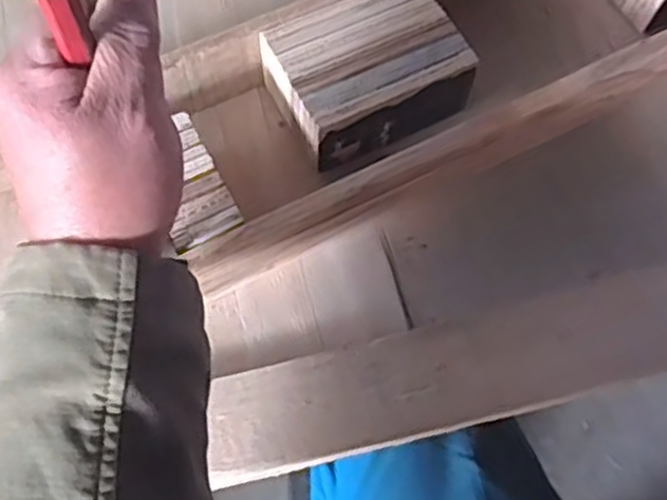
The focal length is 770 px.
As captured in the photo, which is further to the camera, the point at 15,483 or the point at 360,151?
the point at 360,151

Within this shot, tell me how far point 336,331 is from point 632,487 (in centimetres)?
75.6

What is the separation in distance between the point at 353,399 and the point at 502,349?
10.0cm

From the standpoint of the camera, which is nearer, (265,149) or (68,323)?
(68,323)

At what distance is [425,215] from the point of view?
536 mm

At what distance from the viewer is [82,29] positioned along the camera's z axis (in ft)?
0.871

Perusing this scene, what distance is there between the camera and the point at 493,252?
0.530 m

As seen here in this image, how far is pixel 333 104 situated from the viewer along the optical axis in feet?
1.632

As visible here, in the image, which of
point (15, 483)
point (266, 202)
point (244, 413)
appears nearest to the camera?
point (15, 483)

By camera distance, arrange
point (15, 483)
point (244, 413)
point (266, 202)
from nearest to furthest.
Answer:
1. point (15, 483)
2. point (244, 413)
3. point (266, 202)

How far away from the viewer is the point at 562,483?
1.082 meters

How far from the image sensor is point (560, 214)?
543mm

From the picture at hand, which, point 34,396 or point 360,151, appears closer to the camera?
point 34,396

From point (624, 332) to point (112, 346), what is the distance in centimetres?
35.4

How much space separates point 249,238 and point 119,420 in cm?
19.6

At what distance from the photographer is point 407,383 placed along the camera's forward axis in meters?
0.470

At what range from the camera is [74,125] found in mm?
268

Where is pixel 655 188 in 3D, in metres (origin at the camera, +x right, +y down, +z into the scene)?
(0.237, -0.047, 0.602)

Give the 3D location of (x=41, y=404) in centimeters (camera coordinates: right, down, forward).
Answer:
(-10.5, 5.6, 27.3)

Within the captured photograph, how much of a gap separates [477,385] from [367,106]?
0.185 meters

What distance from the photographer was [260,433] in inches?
17.99

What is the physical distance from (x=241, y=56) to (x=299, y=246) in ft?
0.479

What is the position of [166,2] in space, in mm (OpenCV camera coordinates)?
(-136, -202, 608)
